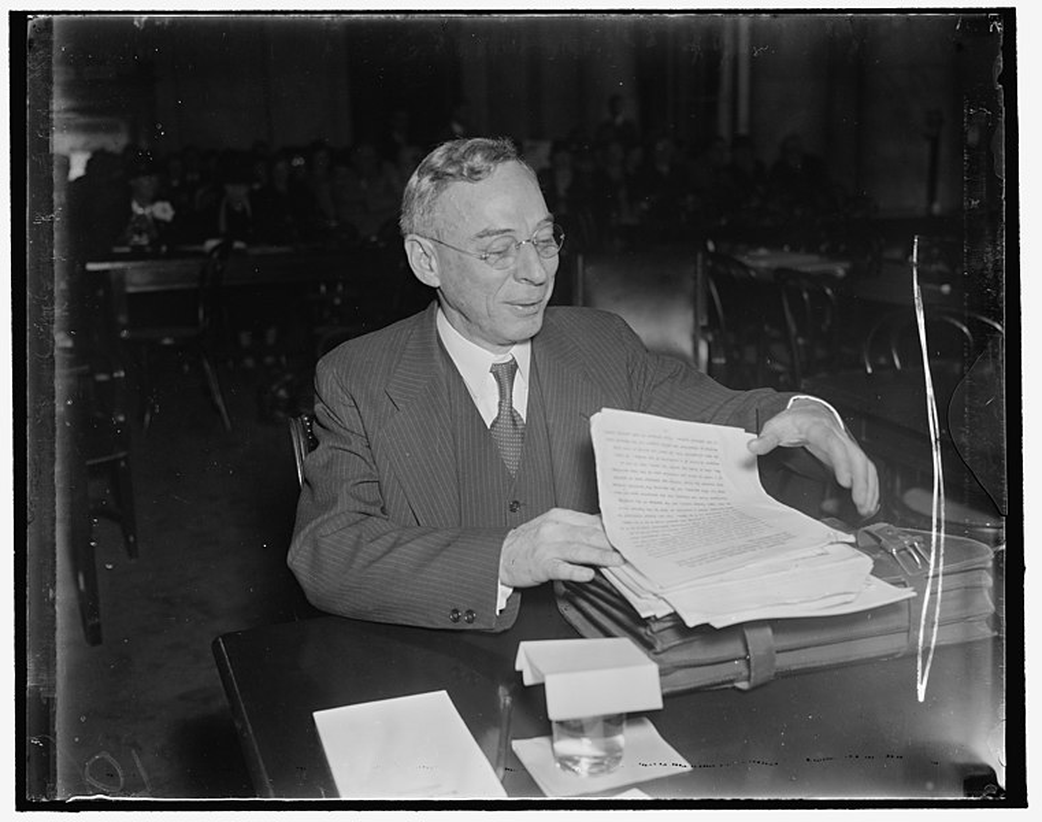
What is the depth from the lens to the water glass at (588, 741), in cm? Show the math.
Edges: (551, 743), (625, 743)
Actual size parallel to the image plane ≈ 8.7 cm
Size in pixels = 625 − 551 = 74 px
Focal length ≈ 1080 px
Depth = focal length × actual size / size in pixels = 1080 × 8.7 / 74 = 127.0 cm
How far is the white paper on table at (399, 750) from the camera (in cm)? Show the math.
Edges: (314, 713), (507, 795)
Actual size parallel to the image plane ≈ 25.8 cm
Size in pixels = √((507 − 314)² + (795 − 713)²) = 210 px
Depth = focal length × actual size / size in pixels = 1080 × 25.8 / 210 = 132.7 cm
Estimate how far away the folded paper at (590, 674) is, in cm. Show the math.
Edges: (522, 682), (659, 674)
Actual size parallel to the image plane ≈ 15.9 cm
Size in pixels = √((659 − 522)² + (682 − 674)²) = 137 px
Depth = focal length × actual size / size in pixels = 1080 × 15.9 / 137 = 125.3 cm
